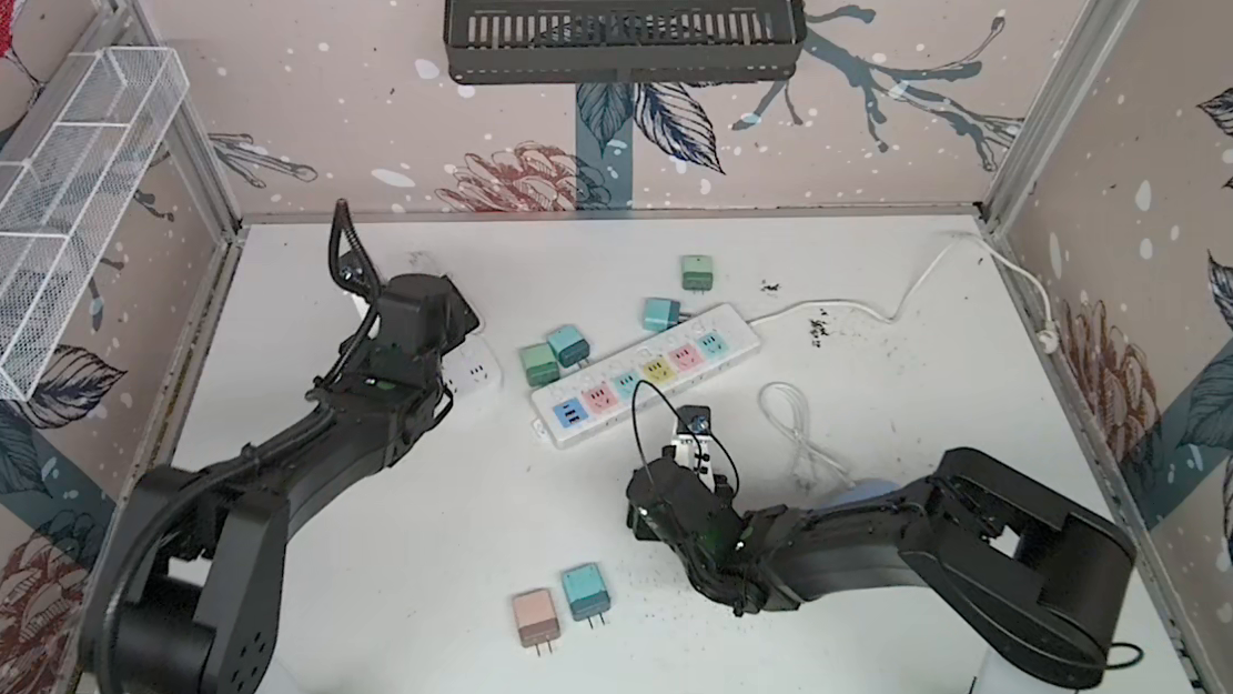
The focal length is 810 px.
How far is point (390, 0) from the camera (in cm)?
101.7
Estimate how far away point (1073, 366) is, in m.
1.095
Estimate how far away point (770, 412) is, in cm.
100.8
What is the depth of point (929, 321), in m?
1.108
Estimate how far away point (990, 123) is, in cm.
115.8
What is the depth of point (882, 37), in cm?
105.3
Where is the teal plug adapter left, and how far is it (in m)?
(570, 349), 1.053 m
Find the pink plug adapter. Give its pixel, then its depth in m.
(534, 610), 0.845 m
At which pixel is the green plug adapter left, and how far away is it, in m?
(539, 366), 1.044 m
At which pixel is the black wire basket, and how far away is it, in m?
(569, 23), 1.078 m
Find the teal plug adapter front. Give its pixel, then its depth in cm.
(587, 595), 84.5 cm
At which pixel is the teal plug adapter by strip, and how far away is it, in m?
(658, 314), 1.090 m
